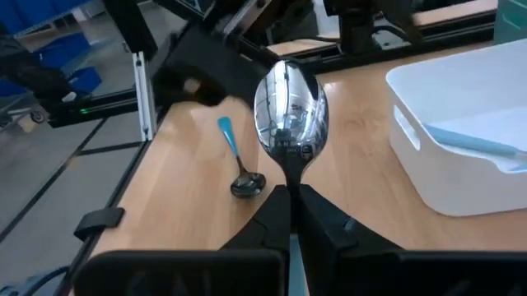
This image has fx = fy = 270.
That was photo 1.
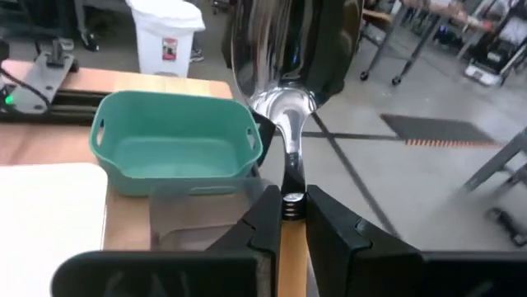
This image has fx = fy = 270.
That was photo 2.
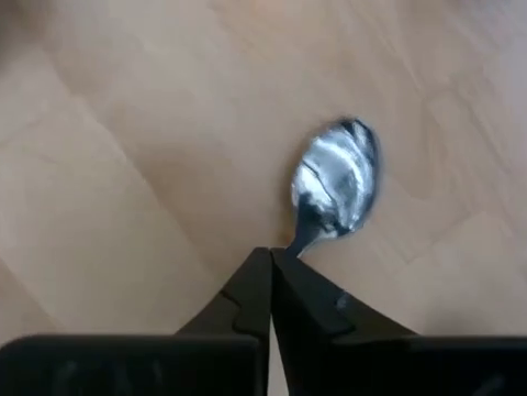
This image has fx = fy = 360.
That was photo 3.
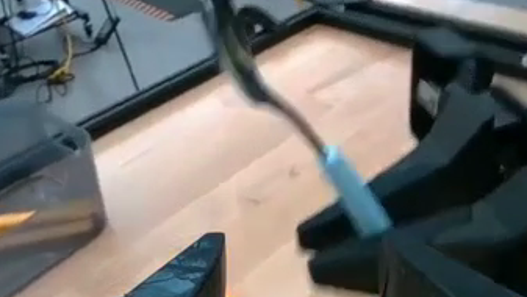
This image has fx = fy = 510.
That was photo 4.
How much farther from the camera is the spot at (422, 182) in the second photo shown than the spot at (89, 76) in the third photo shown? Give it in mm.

1883 millimetres

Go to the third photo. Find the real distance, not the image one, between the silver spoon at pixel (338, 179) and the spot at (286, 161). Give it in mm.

17 millimetres

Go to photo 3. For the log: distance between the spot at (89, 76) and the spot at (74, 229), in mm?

44 millimetres

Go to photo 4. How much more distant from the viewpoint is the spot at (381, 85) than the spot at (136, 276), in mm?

196 millimetres

